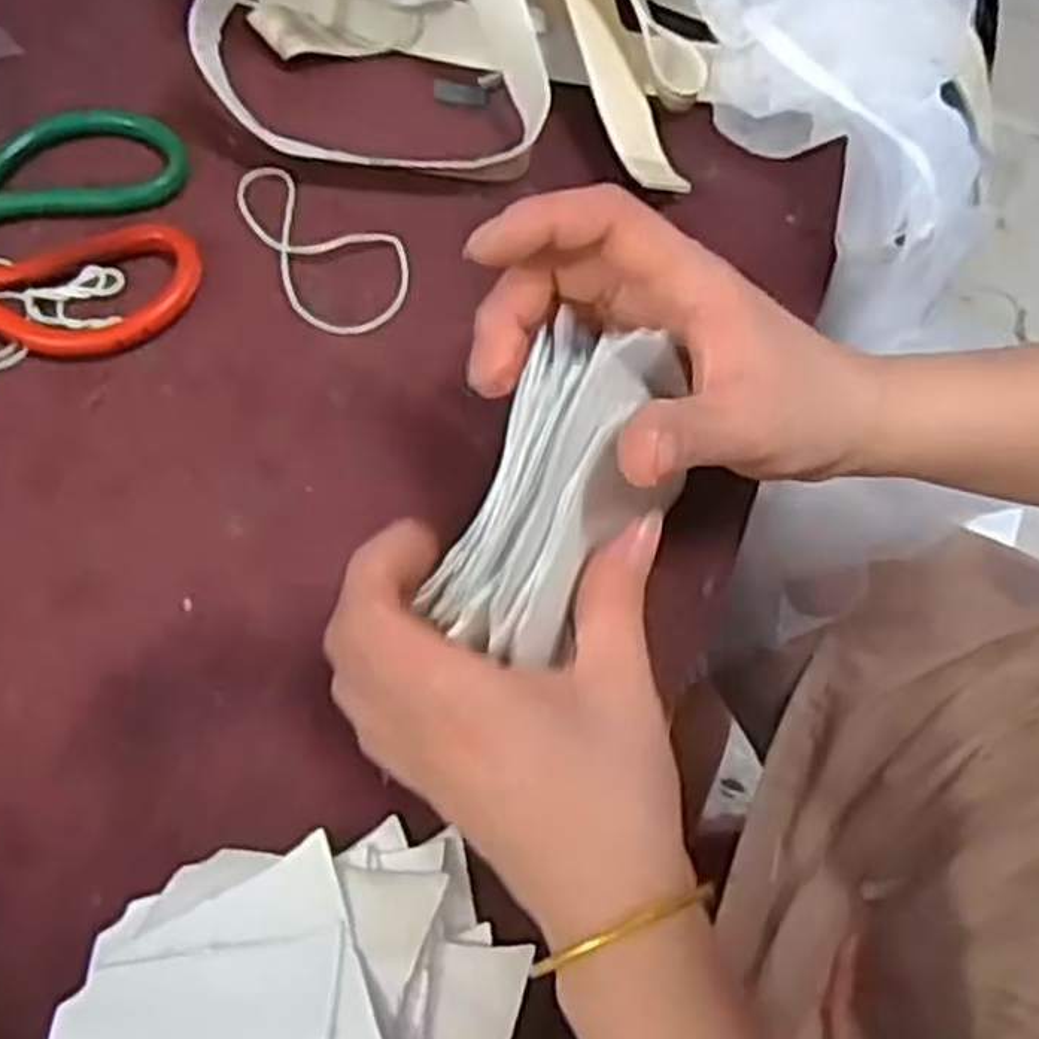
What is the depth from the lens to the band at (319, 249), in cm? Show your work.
Edges: (235, 190), (410, 293)
Physical size across the view ≈ 8.3 cm
Apparent size = √((410 − 235)² + (293 − 190)²) = 203 px
Focal length ≈ 1080 px
Depth = focal length × physical size ÷ apparent size = 1080 × 8.3 ÷ 203 = 44.2 cm
